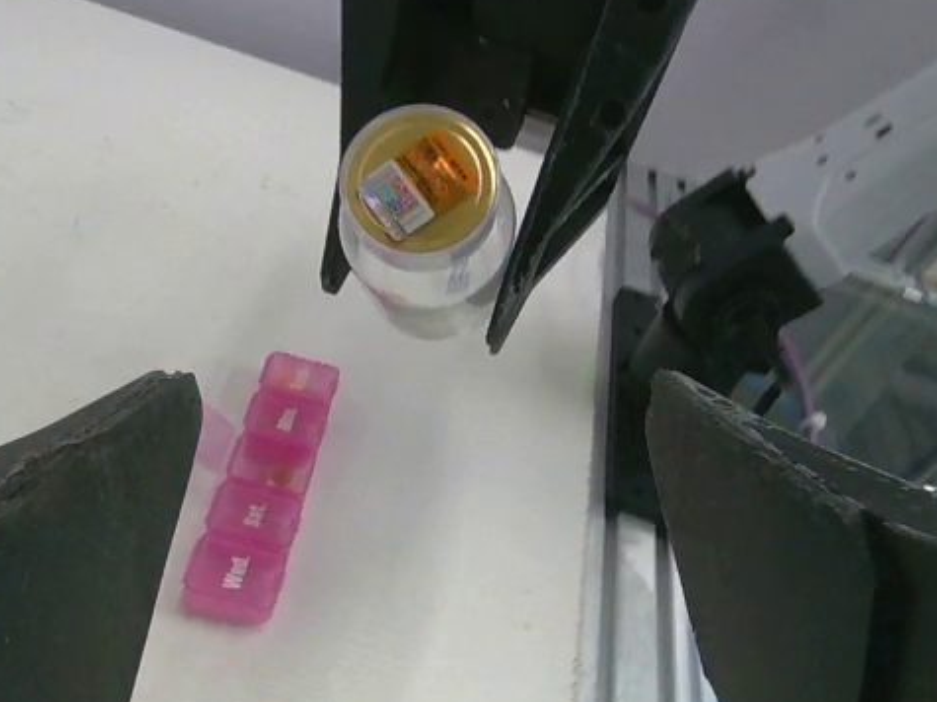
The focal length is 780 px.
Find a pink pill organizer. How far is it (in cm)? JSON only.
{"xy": [233, 578], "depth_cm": 31.8}
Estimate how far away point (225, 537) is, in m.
0.33
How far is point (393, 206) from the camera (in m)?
0.19
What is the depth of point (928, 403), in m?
0.68
